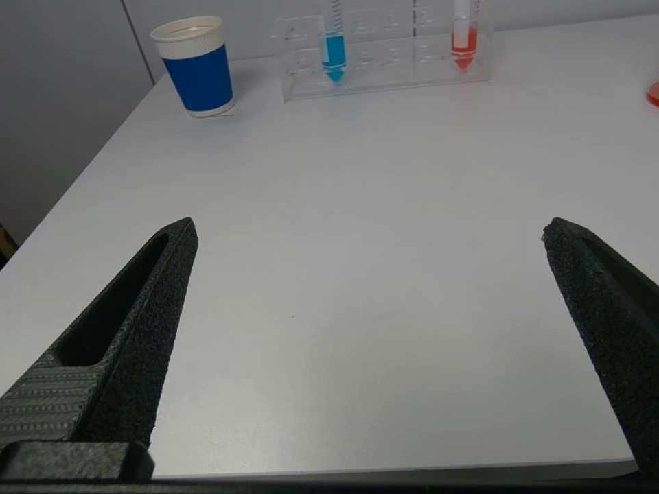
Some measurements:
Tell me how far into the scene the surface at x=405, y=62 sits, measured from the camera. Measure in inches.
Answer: About 21.0 in.
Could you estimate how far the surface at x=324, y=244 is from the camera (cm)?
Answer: About 32.3 cm.
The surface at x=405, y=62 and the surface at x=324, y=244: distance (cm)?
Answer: About 32.2 cm.
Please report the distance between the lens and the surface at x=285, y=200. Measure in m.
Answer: About 0.371 m.
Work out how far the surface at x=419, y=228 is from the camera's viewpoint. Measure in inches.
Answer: About 12.7 in.
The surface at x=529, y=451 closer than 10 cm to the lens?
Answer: No.
